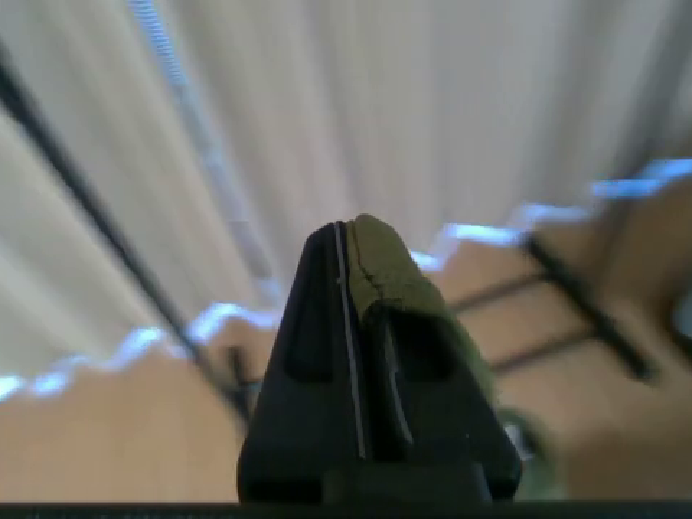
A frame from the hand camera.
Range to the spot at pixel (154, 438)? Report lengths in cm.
The camera is separated from the spot at pixel (154, 438) by 102.6 centimetres.

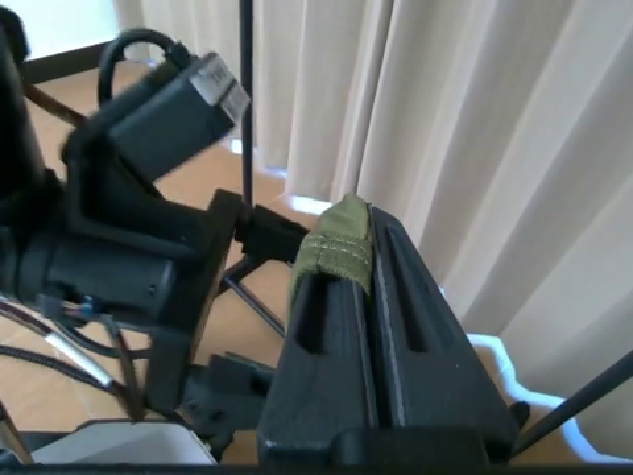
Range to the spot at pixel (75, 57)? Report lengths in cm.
The camera is separated from the spot at pixel (75, 57) by 177.4 centimetres.

